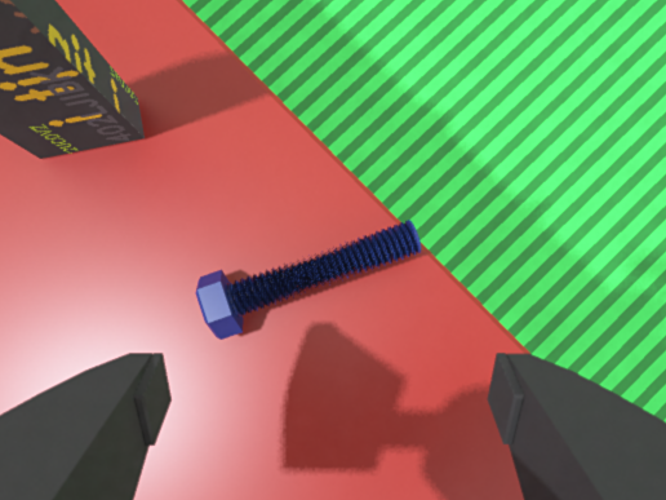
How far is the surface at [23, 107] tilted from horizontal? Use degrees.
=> 90
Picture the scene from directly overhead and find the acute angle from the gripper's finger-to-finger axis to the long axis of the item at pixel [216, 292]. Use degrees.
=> 20
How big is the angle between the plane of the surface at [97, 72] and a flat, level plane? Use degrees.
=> 90
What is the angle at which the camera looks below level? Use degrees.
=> 80
